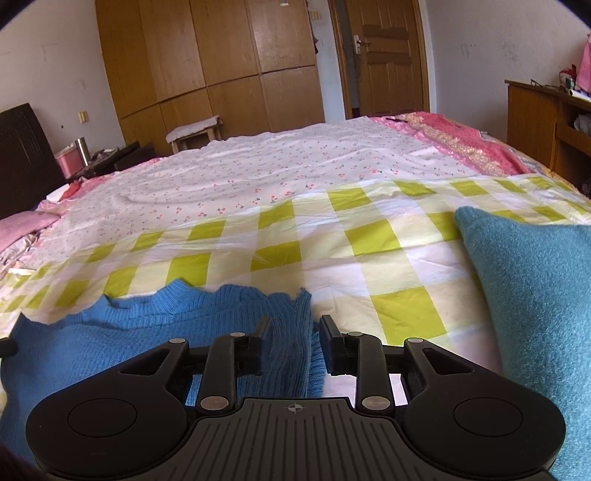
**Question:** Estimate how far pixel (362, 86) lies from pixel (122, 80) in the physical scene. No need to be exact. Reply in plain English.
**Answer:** My estimate is 2.1 m.

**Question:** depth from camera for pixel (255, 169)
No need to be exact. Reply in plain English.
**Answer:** Approximately 0.6 m.

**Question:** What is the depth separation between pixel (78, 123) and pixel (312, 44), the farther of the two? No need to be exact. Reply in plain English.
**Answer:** The gap is 0.3 m.

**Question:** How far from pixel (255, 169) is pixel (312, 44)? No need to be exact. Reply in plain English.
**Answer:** ~1.7 m

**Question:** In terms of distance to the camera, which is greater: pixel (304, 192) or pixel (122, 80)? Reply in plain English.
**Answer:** Pixel (122, 80).

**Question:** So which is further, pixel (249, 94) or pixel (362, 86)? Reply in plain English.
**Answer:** I'd go with pixel (362, 86).

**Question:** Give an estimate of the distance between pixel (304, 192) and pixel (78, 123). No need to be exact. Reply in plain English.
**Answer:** 2.0 m

